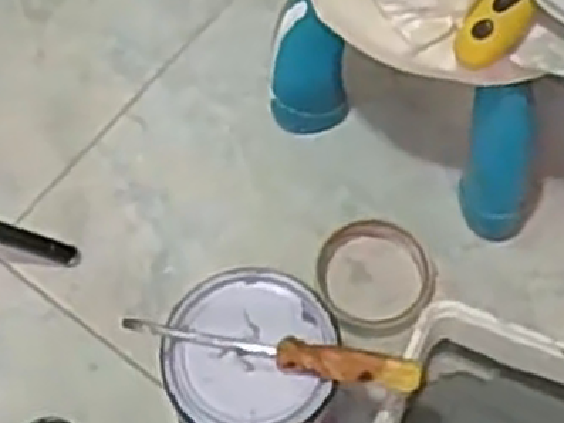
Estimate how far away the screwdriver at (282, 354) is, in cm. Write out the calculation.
Edges: (121, 319), (423, 380)
Physical size across the view ≈ 18.5 cm
Apparent size = sqrt((423 - 121)^2 + (380 - 319)^2) = 308 px
Focal length ≈ 1120 px
Distance from the camera = focal length * physical size / apparent size = 1120 * 18.5 / 308 = 67.3 cm
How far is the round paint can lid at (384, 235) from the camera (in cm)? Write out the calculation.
Edges: (315, 278), (436, 278)
Physical size across the view ≈ 8.9 cm
Apparent size = 436 - 315 = 121 px
Distance from the camera = focal length * physical size / apparent size = 1120 * 8.9 / 121 = 82.4 cm
